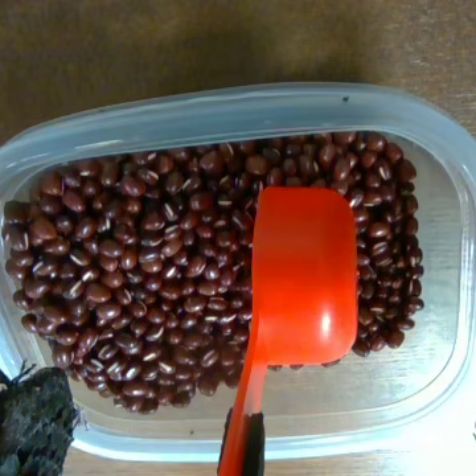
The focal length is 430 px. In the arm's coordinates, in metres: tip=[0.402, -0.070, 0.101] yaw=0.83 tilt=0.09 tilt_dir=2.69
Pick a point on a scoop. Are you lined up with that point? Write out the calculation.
Scoop: at (304, 230)
Going straight down, the gripper lands at: (284, 322)
Error right in the image ≈ 0.005 m
Error up in the image ≈ 0.025 m
Image right, in the arm's axes = (cos(yaw), sin(yaw)) = (cos(0.83), sin(0.83)) = (0.675, 0.738)
Image up, in the arm's axes = (-sin(yaw), cos(yaw)) = (-0.738, 0.675)
Move = error right * image right + error up * image up = 0.005 * (0.675, 0.738) + 0.025 * (-0.738, 0.675) = (-0.015, 0.021) m
Goal = tip + move = (0.402, -0.070) + (-0.015, 0.021) = (0.387, -0.049) m
Distance to move = sqrt((-0.015)^2 + 0.021^2) = 0.026 m
Lined up (within 0.02 m)? 0.026 >= 0.02, so no
